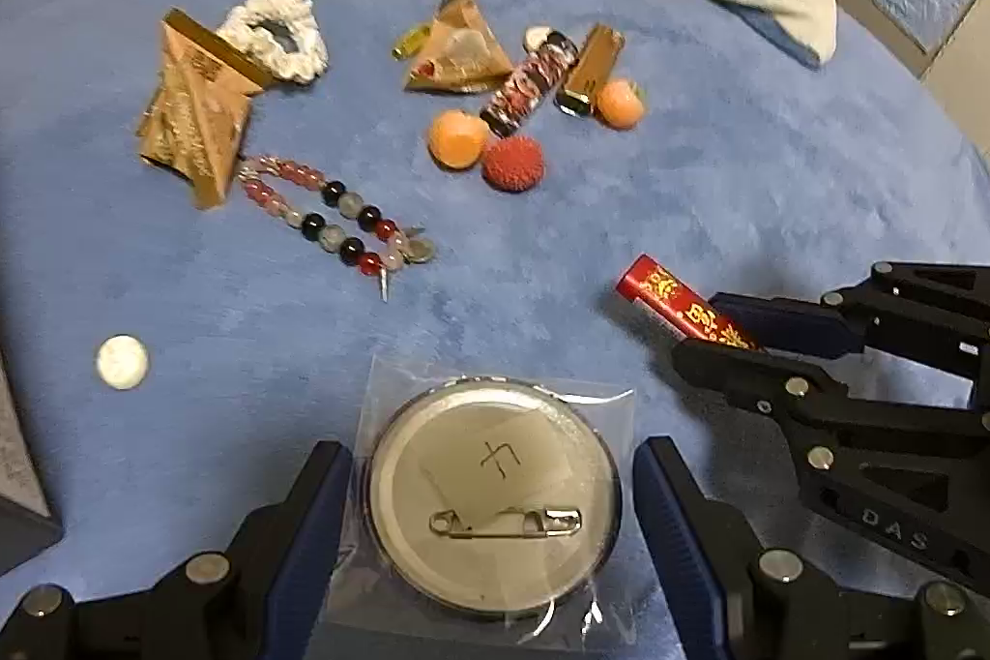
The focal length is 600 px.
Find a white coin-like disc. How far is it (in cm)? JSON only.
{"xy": [122, 363], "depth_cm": 17.0}
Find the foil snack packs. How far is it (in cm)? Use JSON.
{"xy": [199, 114], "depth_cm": 20.2}
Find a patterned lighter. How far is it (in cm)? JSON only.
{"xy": [533, 90], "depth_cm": 27.3}
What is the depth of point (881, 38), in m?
0.548
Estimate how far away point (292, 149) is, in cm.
23.8
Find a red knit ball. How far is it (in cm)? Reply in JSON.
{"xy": [513, 163], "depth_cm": 24.3}
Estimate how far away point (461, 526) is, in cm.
10.7
